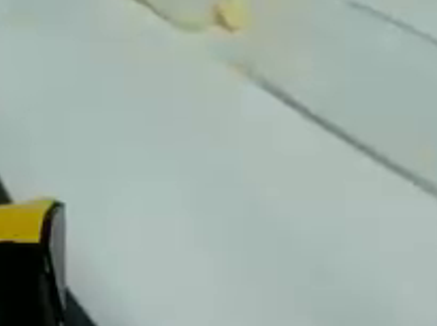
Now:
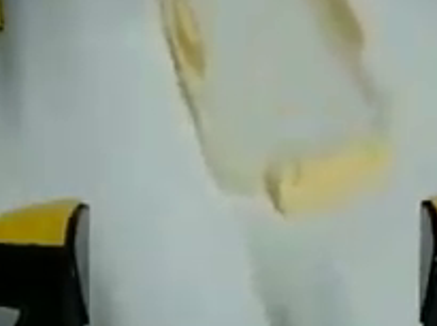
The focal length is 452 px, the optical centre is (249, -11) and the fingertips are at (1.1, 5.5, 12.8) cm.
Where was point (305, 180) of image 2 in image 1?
[235, 1]
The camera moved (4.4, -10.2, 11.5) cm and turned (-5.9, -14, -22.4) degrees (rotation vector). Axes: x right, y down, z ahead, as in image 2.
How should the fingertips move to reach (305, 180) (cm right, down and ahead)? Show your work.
In image 1: (235, 1)
Lens distortion: noticeable, but triangulation still works here
Without the rotation = (235, 1) rotated by (5.9, 14, 22.4) degrees = (350, -29)
Disparity in y = -29 - 180 = -209 px
Pixels from centre = -29 - (-11) = -18 px
Depth = (focal length * move down - pixels from centre * move ahead) / disparity = (452 * (-10.2) - (-18) * 11.5) / (-209) = (-4610.4 - (-207)) / (-209) = -4403.4 / (-209) = 21.1 cm
Right of the camera ~ 2.8 cm
Down from the camera ~ 9.5 cm
From the fingertips = (right, down, depth) - fingertips = (2.8, 9.5, 21.1) - (1.1, 5.5, 12.8) = (1.7, 4.0, 8.3) cm
Would closing now pinch that exact spot? no
